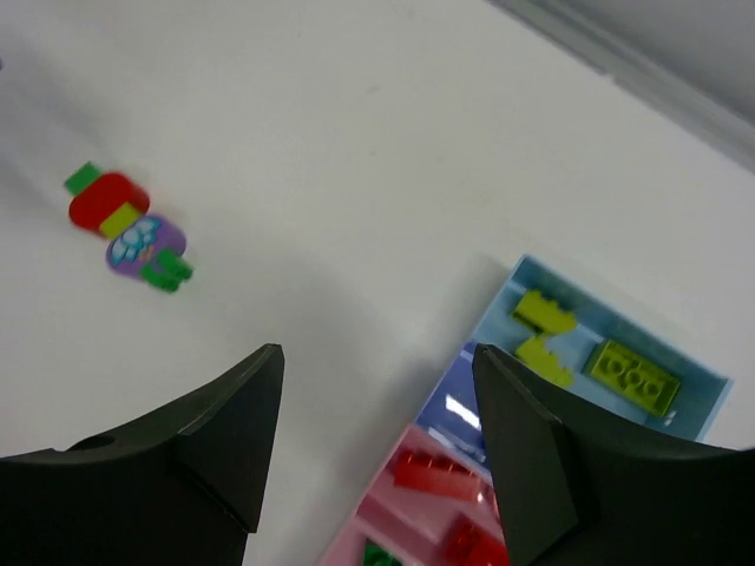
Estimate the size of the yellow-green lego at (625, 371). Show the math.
Actual span ≈ 6.9 cm
Opposite edges: (593, 352), (672, 400)
Span in the image = sqrt((672 - 593)^2 + (400 - 352)^2) = 92 px
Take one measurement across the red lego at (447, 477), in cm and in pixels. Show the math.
Actual span ≈ 6.7 cm
Opposite edges: (394, 467), (482, 484)
Span in the image = sqrt((482 - 394)^2 + (484 - 467)^2) = 90 px
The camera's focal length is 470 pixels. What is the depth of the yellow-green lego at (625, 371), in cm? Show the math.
Depth = focal length * actual span / span in the image = 470 * 6.9 / 92 = 35.2 cm
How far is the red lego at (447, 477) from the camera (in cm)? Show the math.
Depth = focal length * actual span / span in the image = 470 * 6.7 / 90 = 35.0 cm
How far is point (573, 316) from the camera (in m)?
0.387
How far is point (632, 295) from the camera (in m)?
0.405
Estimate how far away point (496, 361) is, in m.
0.125
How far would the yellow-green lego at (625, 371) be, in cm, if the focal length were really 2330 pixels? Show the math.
Depth = focal length * actual span / span in the image = 2330 * 6.9 / 92 = 174.8 cm
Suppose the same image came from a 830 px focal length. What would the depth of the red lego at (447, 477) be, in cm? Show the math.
Depth = focal length * actual span / span in the image = 830 * 6.7 / 90 = 61.8 cm
